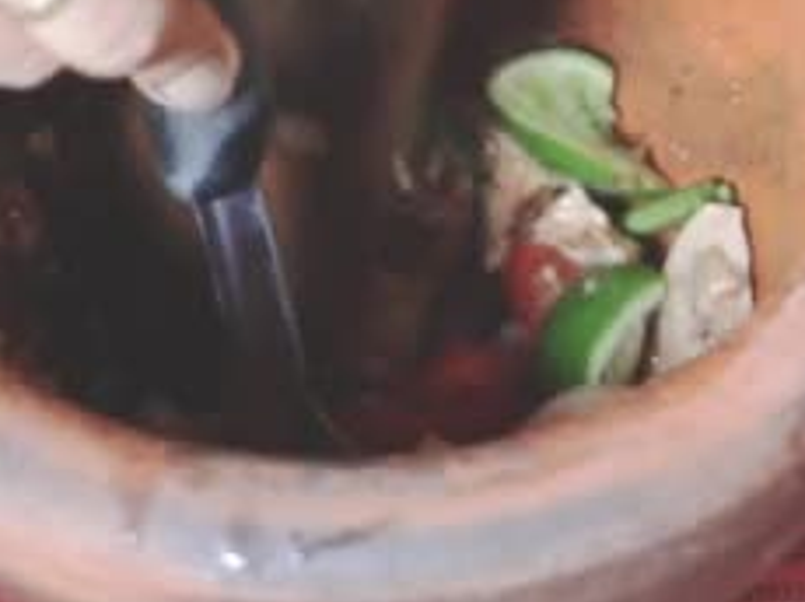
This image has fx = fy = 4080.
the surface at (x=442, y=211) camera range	863 mm.
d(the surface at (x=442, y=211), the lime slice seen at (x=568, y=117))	36 mm.
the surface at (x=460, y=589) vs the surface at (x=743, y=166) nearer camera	The surface at (x=460, y=589).
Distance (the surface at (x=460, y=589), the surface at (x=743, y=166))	177 mm.
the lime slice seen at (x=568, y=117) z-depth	848 mm.
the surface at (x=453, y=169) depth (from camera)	865 mm.
